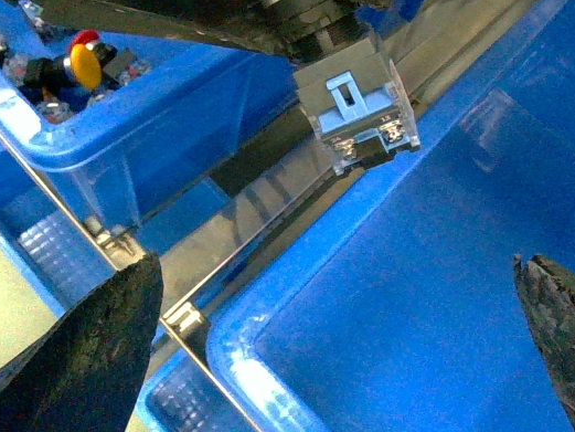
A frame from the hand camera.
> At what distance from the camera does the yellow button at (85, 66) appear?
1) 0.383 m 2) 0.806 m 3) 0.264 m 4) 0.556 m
1) 0.383 m
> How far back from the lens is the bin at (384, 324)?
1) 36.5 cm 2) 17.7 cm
1) 36.5 cm
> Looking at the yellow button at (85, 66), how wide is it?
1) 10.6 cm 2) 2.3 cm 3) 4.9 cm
2) 2.3 cm
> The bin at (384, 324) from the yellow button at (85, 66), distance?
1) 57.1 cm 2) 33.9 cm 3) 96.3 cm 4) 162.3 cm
2) 33.9 cm
